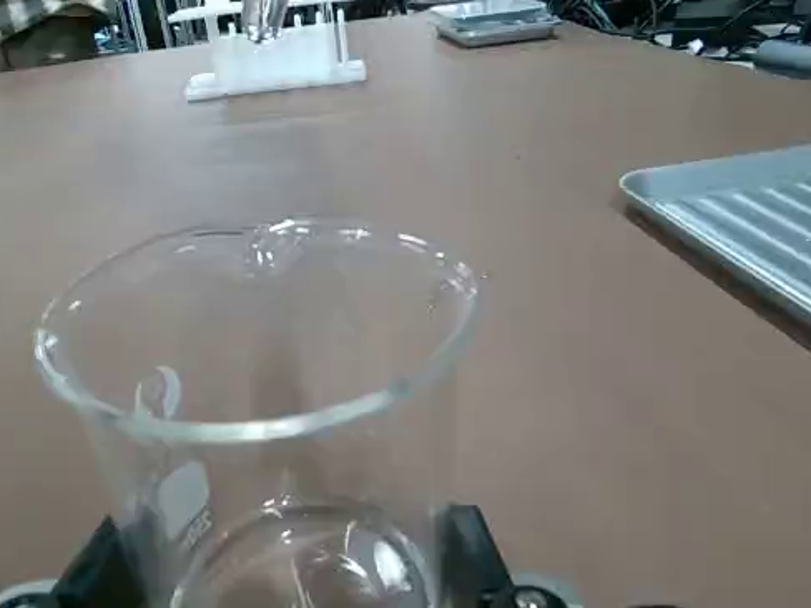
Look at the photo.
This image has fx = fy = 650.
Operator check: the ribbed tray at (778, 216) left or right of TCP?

Right

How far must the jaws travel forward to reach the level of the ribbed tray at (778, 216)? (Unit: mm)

Roughly 191 mm

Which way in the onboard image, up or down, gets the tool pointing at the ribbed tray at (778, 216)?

Up

